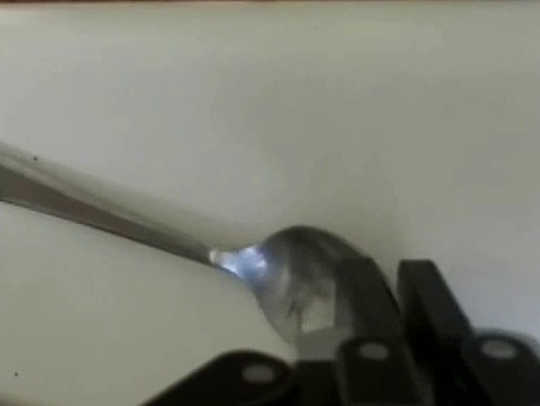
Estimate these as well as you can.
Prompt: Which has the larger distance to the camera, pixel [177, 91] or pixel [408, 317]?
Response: pixel [177, 91]

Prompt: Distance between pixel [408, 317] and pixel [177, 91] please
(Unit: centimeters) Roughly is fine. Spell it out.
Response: nine centimetres

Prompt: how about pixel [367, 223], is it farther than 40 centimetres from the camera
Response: no

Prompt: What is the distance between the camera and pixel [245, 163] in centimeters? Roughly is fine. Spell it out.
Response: twenty centimetres

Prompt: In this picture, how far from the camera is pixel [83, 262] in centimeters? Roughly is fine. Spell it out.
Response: twenty-one centimetres

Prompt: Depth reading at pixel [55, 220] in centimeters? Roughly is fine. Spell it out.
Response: twenty-two centimetres

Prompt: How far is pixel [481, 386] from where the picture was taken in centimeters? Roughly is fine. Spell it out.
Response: twelve centimetres

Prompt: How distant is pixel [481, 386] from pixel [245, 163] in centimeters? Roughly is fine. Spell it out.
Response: ten centimetres

